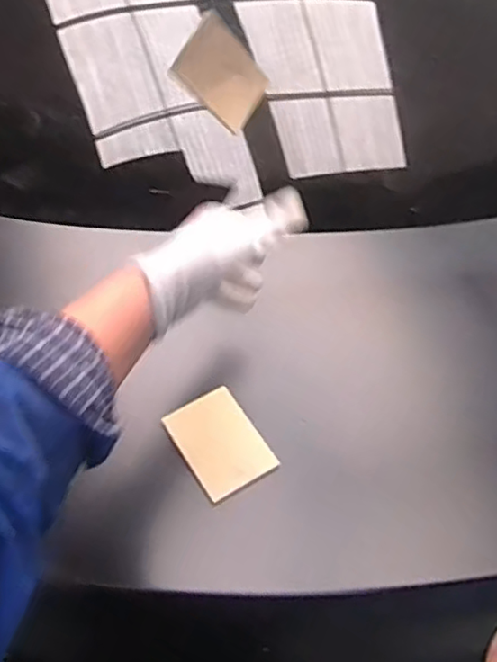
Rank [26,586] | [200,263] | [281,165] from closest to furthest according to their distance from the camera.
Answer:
[26,586]
[200,263]
[281,165]

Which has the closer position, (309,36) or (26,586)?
(26,586)

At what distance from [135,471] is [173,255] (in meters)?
0.319

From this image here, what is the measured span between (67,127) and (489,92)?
1.655 m

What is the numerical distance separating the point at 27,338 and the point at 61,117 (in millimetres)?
1334

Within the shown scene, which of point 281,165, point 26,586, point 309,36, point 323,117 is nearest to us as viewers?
point 26,586

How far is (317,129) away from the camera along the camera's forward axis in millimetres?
2049

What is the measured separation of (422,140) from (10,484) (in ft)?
8.451

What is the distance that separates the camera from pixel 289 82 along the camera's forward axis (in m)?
2.443

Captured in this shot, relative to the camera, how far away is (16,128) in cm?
141.6

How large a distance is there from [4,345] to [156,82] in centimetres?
178.4

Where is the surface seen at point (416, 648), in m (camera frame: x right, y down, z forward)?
(0.197, 0.375, 0.700)

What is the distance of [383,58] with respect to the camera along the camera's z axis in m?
2.345

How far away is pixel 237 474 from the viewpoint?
56.1 cm

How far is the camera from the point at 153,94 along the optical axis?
191.8 centimetres

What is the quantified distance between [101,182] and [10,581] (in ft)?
4.693

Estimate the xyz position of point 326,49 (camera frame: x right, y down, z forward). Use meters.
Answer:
(0.285, -1.052, 2.308)

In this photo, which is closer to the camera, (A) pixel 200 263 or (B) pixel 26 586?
(B) pixel 26 586

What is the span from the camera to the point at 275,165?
183.6 cm

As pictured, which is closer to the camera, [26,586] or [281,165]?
[26,586]

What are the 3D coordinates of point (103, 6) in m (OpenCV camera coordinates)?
(-0.488, -1.085, 2.022)

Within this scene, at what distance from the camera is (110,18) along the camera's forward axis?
2.031m

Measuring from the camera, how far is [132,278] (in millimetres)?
425
